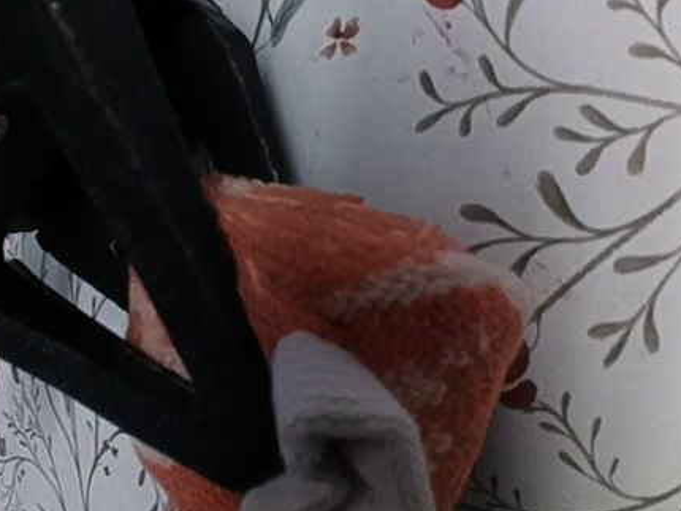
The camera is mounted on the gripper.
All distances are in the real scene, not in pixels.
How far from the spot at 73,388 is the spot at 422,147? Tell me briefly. Around 3.1 inches.
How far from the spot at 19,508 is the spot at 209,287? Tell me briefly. Around 8.9 inches.
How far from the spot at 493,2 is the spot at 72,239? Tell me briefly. Around 4.2 inches.
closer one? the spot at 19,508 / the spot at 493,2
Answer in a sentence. The spot at 493,2 is closer to the camera.
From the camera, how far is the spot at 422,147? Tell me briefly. Approximately 4.2 inches.
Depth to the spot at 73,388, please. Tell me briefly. 2.7 inches or so.
